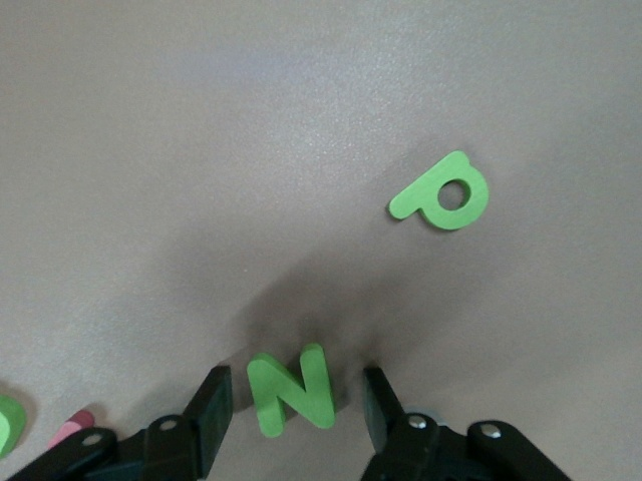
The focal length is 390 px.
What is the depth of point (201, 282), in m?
0.148
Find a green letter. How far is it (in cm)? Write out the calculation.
Position in the image: (275, 386)
Endpoints: (254, 398), (329, 384)
Apparent size = √((329 − 254)² + (398 − 384)²) = 76 px
Actual size ≈ 2.9 cm
Distance = focal length × actual size / apparent size = 390 × 2.9 / 76 = 14.9 cm
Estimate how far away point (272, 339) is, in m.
0.150
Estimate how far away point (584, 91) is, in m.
0.136
